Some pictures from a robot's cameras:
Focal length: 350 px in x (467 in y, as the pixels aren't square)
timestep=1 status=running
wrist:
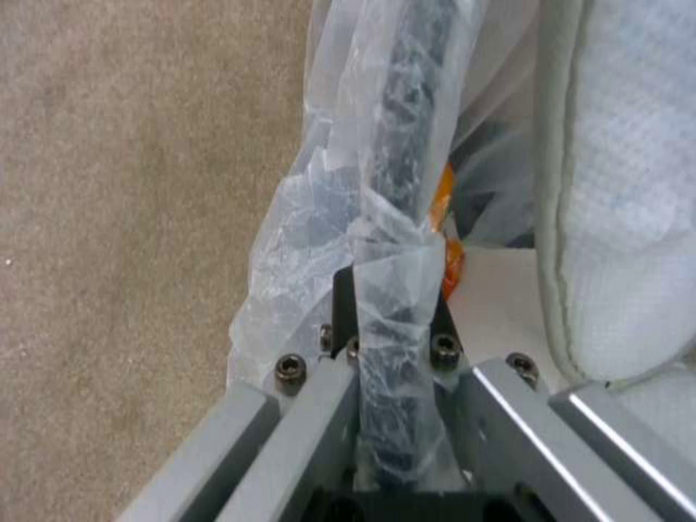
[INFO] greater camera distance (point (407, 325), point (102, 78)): Point (102, 78).
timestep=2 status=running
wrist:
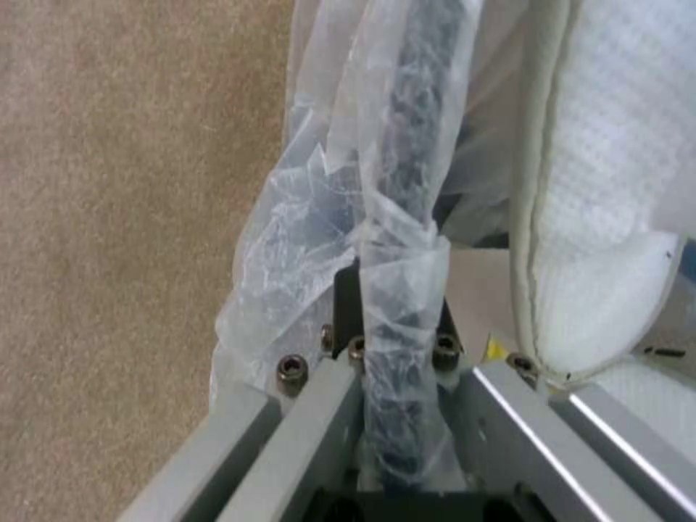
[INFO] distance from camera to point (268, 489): 2.4 inches.
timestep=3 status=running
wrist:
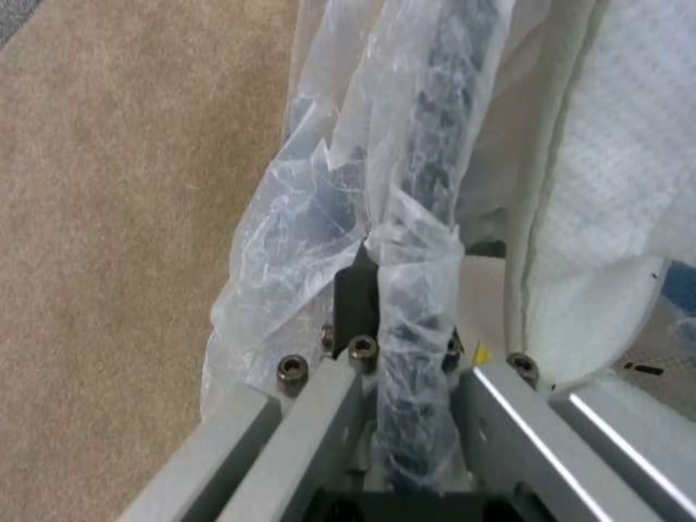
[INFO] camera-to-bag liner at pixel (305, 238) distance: 6.4 inches.
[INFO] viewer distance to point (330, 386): 3.3 inches.
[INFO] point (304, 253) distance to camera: 6.3 inches.
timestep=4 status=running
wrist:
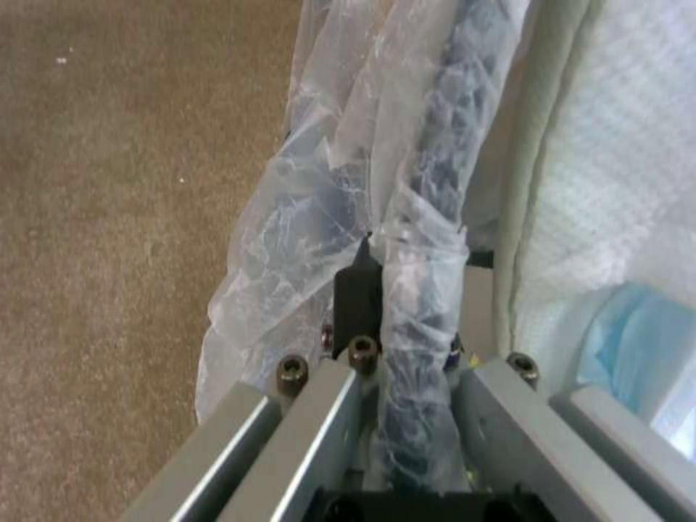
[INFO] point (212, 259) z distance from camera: 15.7 inches.
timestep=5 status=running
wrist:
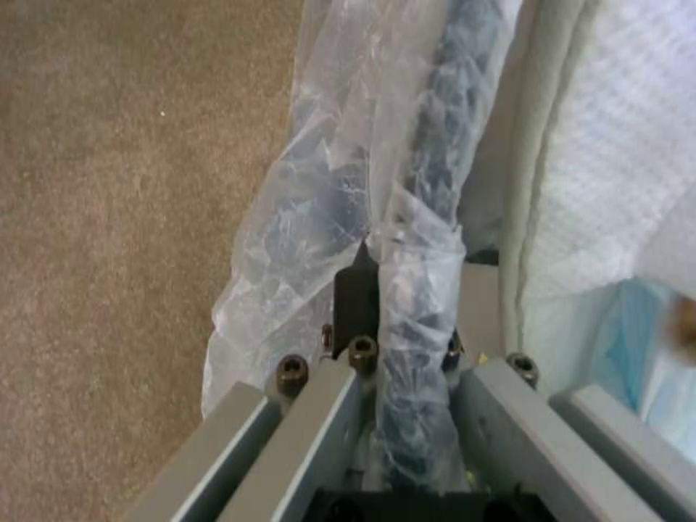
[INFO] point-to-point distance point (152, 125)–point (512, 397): 19.0 inches.
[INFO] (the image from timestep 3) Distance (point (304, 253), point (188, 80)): 15.7 inches.
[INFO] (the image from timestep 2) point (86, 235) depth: 13.7 inches.
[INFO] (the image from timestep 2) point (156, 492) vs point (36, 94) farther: Point (36, 94).
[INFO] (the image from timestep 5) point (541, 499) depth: 2.8 inches.
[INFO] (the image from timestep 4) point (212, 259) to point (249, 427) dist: 13.7 inches.
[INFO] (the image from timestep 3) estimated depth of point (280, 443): 2.8 inches.
